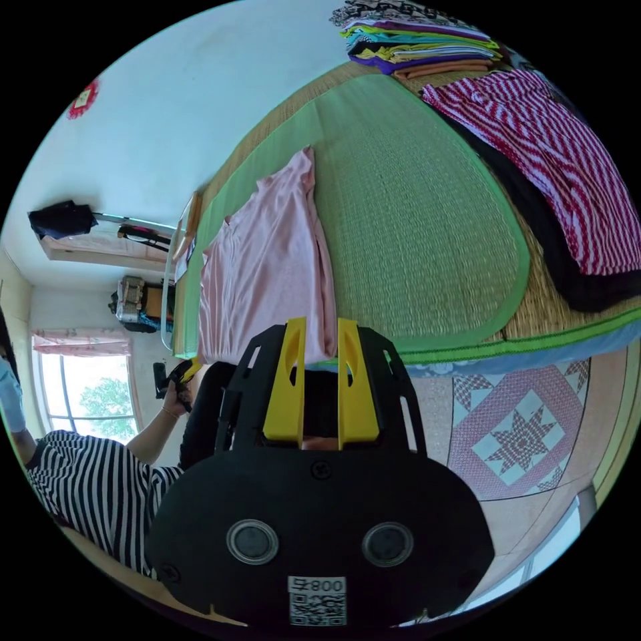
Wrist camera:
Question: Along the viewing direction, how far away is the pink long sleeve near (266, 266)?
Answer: around 18.6 inches

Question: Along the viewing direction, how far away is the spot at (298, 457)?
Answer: around 1.9 inches

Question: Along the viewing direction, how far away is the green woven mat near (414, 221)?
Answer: around 10.1 inches

